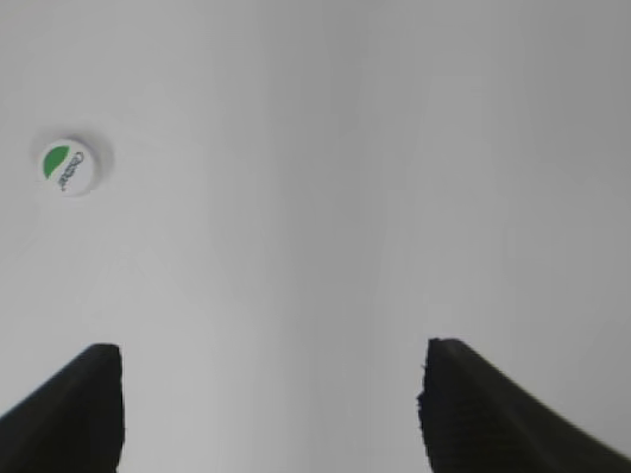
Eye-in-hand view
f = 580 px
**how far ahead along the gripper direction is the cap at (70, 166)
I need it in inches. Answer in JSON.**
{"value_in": 8.2}

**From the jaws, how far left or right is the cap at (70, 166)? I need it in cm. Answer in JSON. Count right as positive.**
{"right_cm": -10.6}

